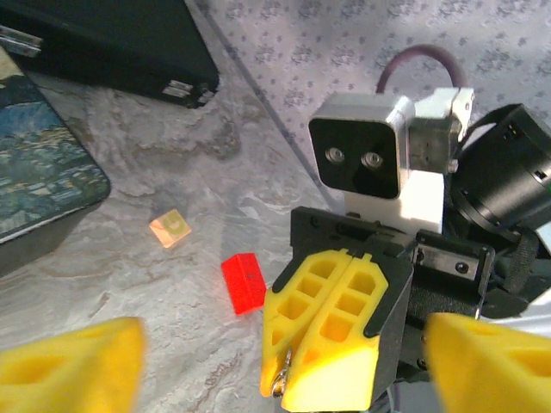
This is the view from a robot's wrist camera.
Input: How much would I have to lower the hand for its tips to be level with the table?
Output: I'd estimate 211 mm.
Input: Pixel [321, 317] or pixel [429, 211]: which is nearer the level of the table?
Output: It's pixel [321, 317].
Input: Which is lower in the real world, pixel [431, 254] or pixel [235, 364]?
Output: Pixel [235, 364] is lower.
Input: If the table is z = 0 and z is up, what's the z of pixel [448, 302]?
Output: It's 229 mm up.
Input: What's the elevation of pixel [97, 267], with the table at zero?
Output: It's 0 mm up.
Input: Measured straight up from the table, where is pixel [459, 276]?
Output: It's 238 mm up.
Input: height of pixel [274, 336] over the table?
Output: It's 183 mm up.
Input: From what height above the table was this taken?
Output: The camera is at 274 mm.
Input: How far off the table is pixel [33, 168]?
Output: Its height is 86 mm.
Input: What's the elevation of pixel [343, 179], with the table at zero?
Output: It's 219 mm up.
